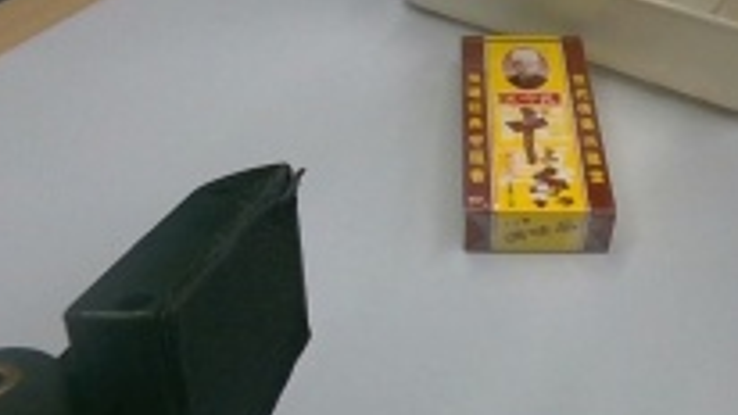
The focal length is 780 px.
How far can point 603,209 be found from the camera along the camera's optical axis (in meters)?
0.288

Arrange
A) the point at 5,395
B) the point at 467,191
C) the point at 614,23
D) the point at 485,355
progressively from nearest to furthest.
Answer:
the point at 5,395 < the point at 485,355 < the point at 467,191 < the point at 614,23

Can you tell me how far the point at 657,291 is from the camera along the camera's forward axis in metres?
0.285

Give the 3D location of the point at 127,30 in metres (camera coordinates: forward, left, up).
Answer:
(0.439, 0.122, 0.091)

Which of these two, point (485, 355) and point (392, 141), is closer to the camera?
point (485, 355)

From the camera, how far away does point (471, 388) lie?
0.866 feet

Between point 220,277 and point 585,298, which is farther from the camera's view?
point 585,298

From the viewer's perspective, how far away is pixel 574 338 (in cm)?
27.4

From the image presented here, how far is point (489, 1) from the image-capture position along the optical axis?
0.395 metres

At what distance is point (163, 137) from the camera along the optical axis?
14.76 inches

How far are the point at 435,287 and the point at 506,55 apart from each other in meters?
0.128

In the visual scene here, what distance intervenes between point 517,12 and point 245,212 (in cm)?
32.1

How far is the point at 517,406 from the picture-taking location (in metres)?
0.257

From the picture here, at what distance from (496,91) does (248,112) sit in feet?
0.386

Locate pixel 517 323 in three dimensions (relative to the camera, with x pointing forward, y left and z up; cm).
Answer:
(28.1, -5.5, -4.3)

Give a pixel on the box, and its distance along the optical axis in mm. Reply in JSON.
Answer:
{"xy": [532, 141], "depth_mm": 318}

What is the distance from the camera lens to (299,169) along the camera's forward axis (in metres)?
0.352

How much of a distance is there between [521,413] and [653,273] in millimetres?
84
